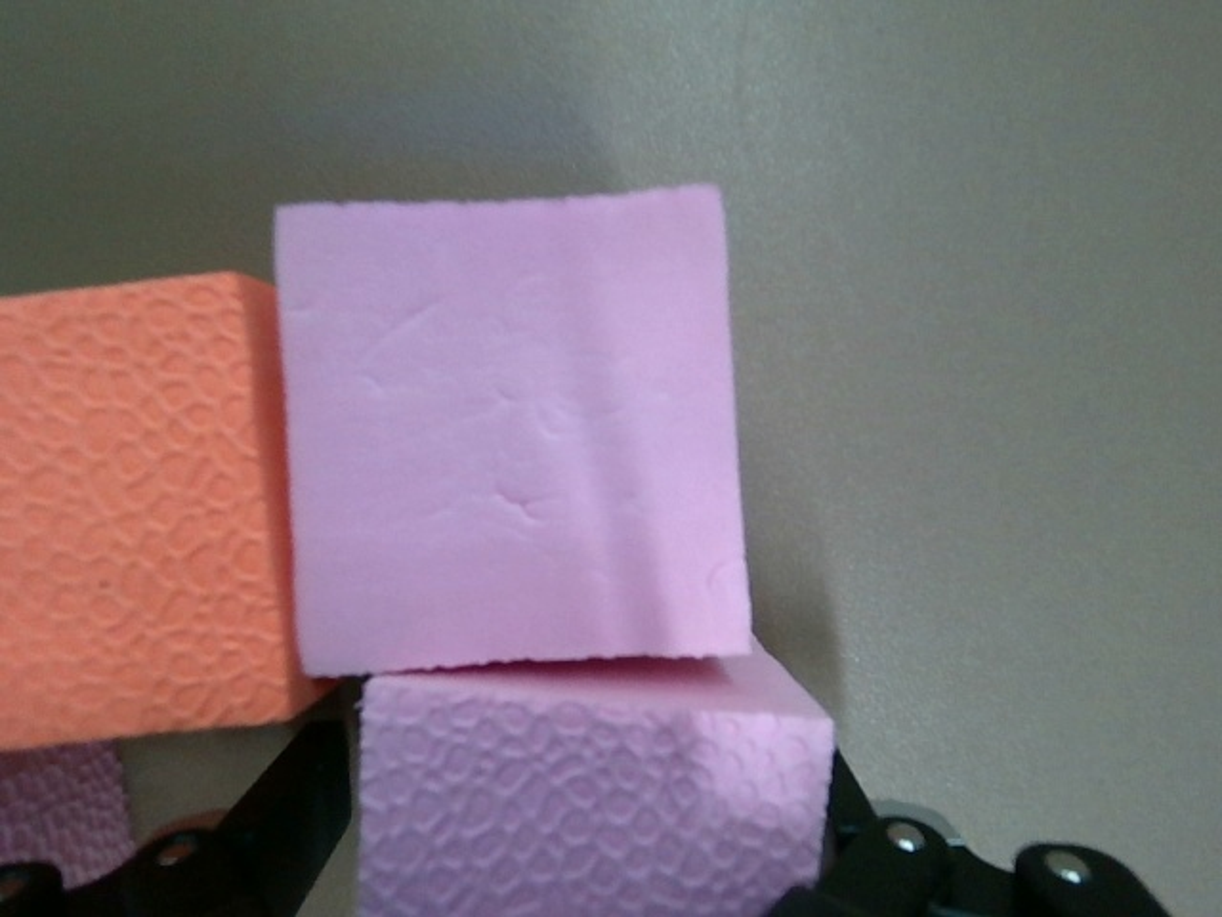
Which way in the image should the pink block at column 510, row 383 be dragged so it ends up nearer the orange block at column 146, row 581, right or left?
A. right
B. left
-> B
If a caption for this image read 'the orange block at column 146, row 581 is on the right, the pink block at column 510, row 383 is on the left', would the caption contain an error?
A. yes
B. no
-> A
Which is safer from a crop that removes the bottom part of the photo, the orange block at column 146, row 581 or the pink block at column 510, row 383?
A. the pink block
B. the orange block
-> A
